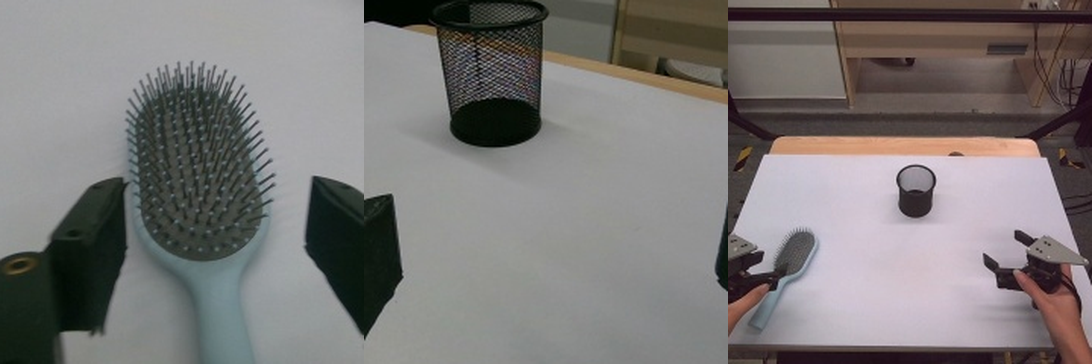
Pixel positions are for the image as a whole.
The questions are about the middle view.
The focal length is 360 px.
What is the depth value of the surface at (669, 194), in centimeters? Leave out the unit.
25.8
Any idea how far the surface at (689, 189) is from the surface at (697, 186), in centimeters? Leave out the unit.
0.9
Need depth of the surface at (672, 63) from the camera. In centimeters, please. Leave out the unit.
184.4
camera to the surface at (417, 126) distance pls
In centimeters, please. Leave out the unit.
32.9
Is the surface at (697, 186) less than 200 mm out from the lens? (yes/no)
no
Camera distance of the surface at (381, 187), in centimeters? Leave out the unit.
25.5
